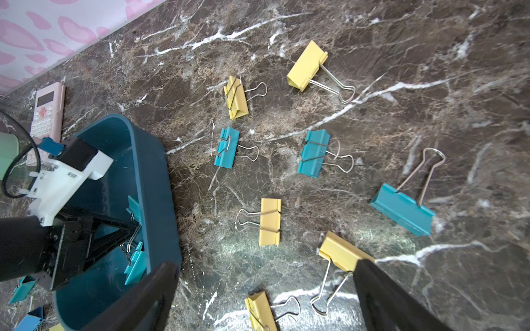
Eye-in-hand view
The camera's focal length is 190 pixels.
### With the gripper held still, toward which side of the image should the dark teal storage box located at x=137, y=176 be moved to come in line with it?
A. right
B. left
A. right

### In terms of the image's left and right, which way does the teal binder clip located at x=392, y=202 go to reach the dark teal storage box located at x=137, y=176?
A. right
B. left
B. left

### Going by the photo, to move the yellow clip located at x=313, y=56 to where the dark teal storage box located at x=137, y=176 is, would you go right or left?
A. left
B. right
A. left

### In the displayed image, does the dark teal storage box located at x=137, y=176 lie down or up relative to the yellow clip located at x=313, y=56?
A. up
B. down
B. down

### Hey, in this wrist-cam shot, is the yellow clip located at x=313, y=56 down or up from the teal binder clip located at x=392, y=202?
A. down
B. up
B. up

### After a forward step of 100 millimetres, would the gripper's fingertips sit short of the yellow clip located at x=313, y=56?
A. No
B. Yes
B. Yes

